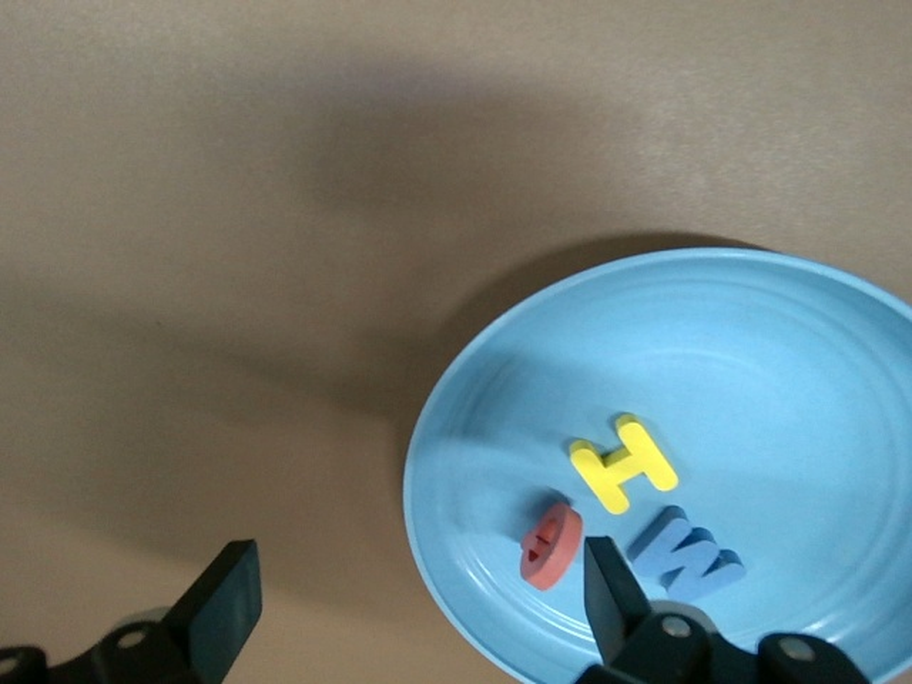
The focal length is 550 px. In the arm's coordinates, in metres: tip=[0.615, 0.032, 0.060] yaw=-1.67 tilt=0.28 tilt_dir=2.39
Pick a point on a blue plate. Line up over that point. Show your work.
Blue plate: at (761, 364)
Where the gripper would land: (451, 460)
Error right in the picture ≈ 0.106 m
Error up in the picture ≈ 0.041 m
Picture right, in the arm's axes = (cos(yaw), sin(yaw)) = (cos(-1.67), sin(-1.67)) = (-0.099, -0.995)
Picture up, in the arm's axes = (-sin(yaw), cos(yaw)) = (0.995, -0.099)
Move = error right × picture right + error up × picture up = 0.106 × (-0.099, -0.995) + 0.041 × (0.995, -0.099) = (0.030, -0.110) m
Target = tip + move = (0.615, 0.032) + (0.030, -0.110) = (0.645, -0.078) m
Distance to move = √(0.030² + (-0.110)²) = 0.114 m
Lined up already (within 0.02 m)? 0.114 ≥ 0.02, so no
